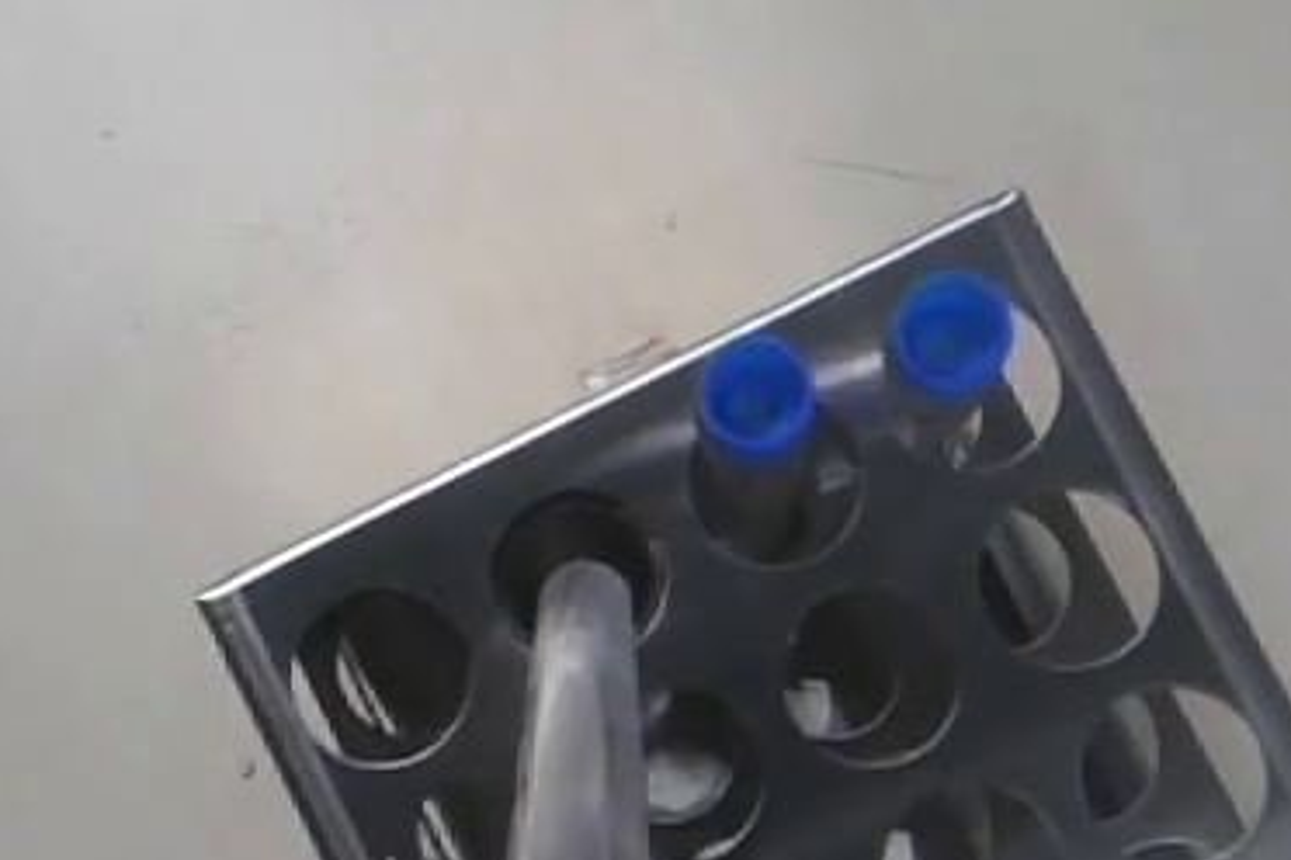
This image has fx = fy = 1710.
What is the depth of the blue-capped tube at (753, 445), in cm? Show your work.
True span ≈ 1.1 cm
Endpoints: (699, 445), (810, 445)
Span in the image = 810 - 699 = 111 px
Distance = focal length · true span / span in the image = 1710 · 1.1 / 111 = 16.9 cm
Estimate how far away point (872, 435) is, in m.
0.200
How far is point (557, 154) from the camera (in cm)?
29.2
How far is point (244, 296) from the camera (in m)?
0.290
